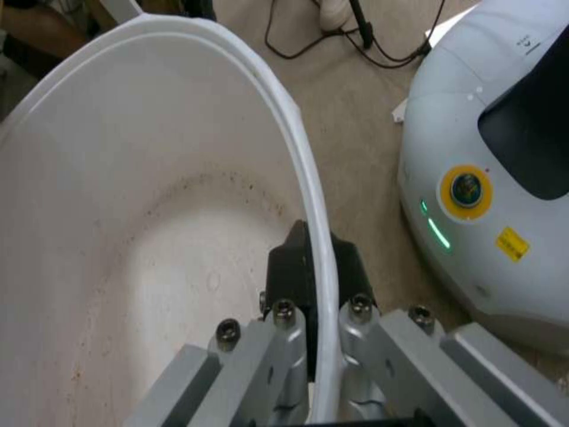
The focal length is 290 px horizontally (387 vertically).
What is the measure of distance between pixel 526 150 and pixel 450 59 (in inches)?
8.35

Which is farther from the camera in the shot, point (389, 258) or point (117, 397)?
point (389, 258)

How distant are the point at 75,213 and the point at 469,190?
59.3 centimetres

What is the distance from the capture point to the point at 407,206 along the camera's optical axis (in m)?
0.685

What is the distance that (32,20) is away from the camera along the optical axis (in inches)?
40.87

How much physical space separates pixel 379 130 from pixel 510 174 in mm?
431

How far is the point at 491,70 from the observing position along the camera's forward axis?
578 millimetres

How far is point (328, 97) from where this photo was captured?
39.79 inches

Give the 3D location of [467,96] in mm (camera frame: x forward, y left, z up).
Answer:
(582, -374, 180)

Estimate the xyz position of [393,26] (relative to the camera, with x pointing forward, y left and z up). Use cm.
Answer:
(101.2, -39.0, 49.8)

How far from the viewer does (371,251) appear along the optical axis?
2.622ft

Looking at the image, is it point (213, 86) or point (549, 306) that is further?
point (549, 306)

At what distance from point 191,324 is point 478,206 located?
52.6 cm

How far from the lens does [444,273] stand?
2.033ft

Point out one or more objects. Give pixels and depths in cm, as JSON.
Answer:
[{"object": "container", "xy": [149, 208], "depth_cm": 24.8}]

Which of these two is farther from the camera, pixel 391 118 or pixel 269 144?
pixel 391 118

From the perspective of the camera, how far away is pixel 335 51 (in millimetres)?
1064

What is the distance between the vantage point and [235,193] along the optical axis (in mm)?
225
